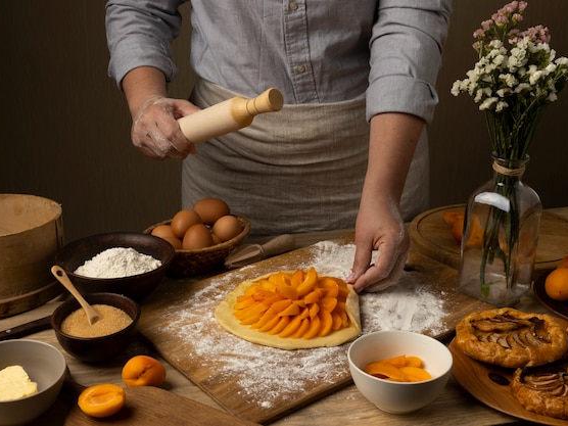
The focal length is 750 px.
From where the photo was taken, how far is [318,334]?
1382 mm

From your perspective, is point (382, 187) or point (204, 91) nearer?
point (382, 187)

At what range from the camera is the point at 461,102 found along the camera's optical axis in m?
3.64

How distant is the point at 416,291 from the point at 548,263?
1.08ft

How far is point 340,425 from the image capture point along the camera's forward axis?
1.15 meters

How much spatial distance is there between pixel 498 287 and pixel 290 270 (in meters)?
0.45

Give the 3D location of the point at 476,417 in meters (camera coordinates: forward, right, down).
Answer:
(1.17, 0.30, 0.32)

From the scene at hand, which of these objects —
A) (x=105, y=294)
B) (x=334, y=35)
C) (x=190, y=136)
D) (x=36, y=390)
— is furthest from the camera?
(x=334, y=35)

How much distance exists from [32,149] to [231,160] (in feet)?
5.01

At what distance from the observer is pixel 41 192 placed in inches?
132

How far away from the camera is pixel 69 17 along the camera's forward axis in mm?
3159

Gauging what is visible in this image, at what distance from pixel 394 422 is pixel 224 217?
0.73 metres

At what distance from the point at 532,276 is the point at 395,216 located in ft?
1.07

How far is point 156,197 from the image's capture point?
3.52m

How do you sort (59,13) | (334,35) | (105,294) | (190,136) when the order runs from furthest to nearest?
(59,13), (334,35), (190,136), (105,294)

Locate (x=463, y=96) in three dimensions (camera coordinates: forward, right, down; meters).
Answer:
(3.60, 0.86, -0.56)

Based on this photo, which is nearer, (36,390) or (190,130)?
(36,390)

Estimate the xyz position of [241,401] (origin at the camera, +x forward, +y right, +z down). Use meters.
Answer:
(1.19, -0.07, 0.30)

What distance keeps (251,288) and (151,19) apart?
0.93 meters

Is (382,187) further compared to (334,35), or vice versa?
(334,35)

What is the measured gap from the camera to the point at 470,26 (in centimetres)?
355

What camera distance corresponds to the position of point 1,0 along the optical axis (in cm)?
305

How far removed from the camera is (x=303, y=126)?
6.60ft
